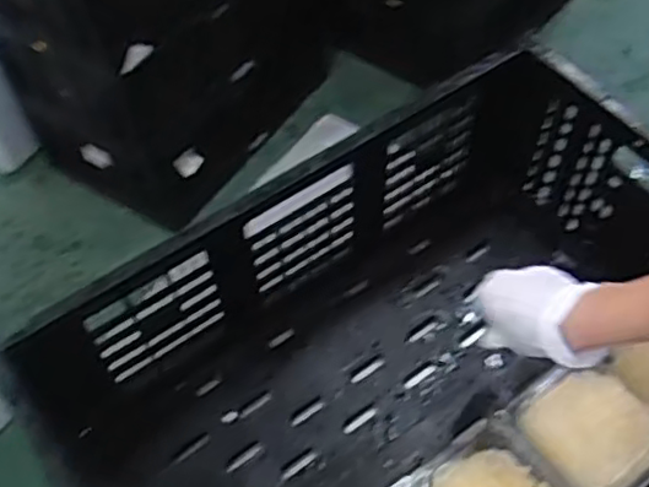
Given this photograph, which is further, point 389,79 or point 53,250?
point 389,79

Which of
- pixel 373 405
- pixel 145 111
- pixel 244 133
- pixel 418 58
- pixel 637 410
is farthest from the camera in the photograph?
pixel 418 58

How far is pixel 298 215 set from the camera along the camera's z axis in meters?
0.747

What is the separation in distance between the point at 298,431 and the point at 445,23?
1281 mm

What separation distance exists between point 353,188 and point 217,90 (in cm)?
93.2

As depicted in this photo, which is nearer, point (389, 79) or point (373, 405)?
point (373, 405)

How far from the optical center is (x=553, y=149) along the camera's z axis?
849mm

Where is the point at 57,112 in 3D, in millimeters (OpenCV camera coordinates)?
(-557, -274, 1622)

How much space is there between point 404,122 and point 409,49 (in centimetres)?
117.1

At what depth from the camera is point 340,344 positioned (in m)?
0.841

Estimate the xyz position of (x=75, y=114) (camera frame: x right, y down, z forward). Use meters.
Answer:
(-0.512, -0.265, 1.601)

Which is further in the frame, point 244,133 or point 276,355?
point 244,133

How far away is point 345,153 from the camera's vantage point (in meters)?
0.725

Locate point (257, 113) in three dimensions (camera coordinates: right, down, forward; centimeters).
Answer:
(-14.8, -28.7, 170.8)

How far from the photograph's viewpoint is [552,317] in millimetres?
592

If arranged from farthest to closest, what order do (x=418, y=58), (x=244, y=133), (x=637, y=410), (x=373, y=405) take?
(x=418, y=58), (x=244, y=133), (x=373, y=405), (x=637, y=410)

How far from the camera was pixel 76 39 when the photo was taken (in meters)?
1.392

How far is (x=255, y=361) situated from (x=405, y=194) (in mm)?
241

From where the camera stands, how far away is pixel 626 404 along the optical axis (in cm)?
73.0

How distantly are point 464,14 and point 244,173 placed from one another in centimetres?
63.7

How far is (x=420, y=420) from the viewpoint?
0.793 m

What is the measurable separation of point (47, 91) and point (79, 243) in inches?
13.63

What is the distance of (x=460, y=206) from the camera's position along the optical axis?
0.982 meters
